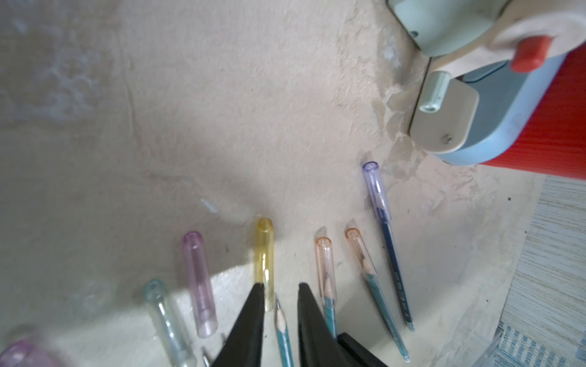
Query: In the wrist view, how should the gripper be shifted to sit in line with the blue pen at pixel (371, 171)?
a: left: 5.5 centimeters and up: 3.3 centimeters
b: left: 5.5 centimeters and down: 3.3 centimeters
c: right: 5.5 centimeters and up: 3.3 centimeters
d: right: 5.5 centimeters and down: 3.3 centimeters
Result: c
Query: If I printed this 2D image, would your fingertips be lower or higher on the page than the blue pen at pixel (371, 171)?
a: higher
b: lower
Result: b
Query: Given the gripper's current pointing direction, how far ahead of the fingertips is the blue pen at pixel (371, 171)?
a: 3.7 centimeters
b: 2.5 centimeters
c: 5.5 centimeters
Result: c
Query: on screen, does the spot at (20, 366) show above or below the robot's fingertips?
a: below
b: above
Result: a
